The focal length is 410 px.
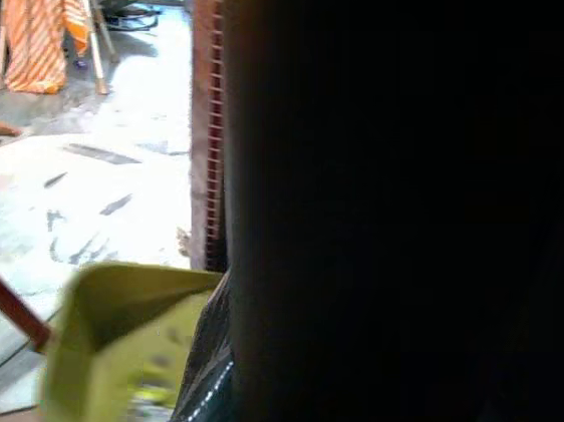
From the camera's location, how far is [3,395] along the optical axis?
807 millimetres

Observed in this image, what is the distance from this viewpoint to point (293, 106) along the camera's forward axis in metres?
0.058

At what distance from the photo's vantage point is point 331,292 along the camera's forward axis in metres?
0.063

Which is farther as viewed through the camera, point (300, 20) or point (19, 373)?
point (19, 373)

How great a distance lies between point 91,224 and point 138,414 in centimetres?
87.5

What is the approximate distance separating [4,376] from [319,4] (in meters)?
1.034

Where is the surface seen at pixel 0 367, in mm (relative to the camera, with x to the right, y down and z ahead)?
(-586, 326, 847)

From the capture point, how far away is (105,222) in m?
1.248

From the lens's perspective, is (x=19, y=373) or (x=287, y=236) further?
(x=19, y=373)

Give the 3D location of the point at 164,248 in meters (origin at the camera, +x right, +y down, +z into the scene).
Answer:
(-0.338, 0.105, 1.169)

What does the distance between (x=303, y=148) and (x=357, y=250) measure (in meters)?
0.017

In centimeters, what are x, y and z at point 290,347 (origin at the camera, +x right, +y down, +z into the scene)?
(0.1, 2.2, 6.6)

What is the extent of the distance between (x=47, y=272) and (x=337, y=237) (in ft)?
3.872

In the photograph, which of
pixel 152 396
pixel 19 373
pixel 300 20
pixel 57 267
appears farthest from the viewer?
pixel 57 267

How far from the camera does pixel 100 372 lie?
0.516m

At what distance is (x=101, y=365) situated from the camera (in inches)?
20.52

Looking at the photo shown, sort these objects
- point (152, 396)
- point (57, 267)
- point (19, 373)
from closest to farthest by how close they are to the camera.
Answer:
point (152, 396) → point (19, 373) → point (57, 267)

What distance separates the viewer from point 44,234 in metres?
1.174

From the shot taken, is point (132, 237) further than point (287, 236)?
Yes

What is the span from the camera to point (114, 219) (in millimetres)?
1261

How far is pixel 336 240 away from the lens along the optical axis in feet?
0.202

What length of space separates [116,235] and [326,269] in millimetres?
1241
